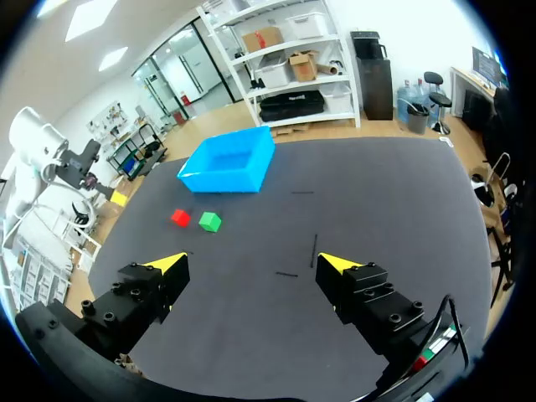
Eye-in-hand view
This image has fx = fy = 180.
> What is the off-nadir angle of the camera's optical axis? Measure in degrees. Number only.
43
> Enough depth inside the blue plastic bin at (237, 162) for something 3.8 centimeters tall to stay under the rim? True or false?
true
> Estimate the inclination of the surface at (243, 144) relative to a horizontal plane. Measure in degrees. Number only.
85
